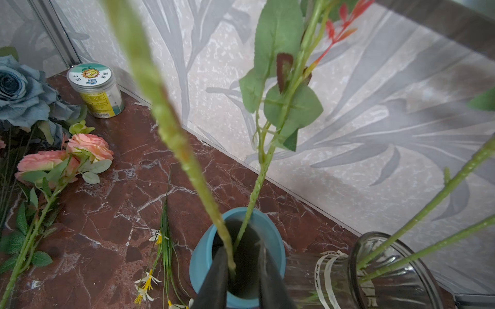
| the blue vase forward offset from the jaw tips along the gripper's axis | 6.3 cm |
